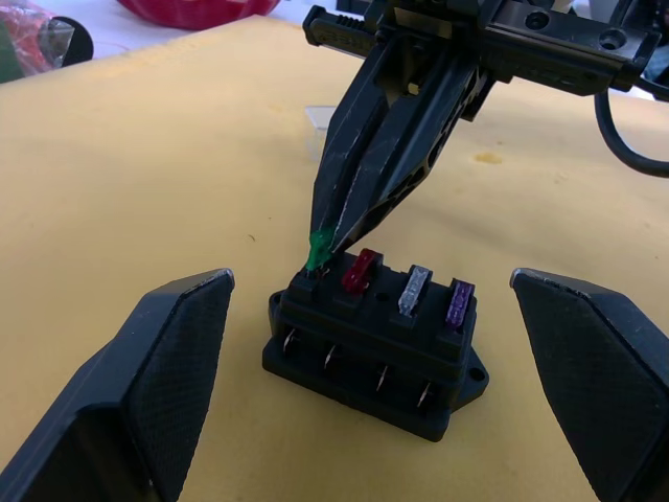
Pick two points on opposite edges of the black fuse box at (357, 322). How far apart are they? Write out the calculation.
True size: about 7.8 cm
Edge pixels: (282, 291), (488, 378)
Apparent size = sqrt((488 - 282)^2 + (378 - 291)^2) = 224 px
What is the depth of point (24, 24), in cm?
35.5
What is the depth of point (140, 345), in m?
0.07
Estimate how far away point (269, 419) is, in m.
0.13
